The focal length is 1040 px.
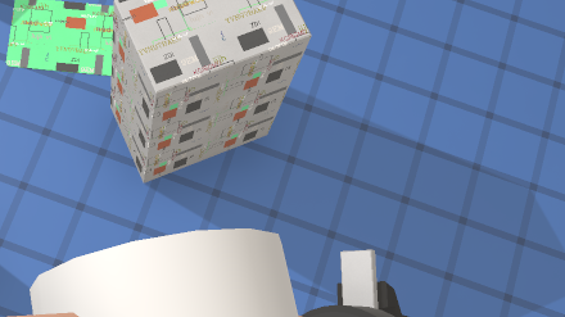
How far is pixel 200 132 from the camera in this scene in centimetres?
64.5

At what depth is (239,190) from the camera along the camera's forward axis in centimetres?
70.3

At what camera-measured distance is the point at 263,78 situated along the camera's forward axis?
60.2cm

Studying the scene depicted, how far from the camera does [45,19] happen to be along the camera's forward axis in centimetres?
71.8

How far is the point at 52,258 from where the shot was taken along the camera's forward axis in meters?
0.67

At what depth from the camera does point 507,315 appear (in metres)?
0.71
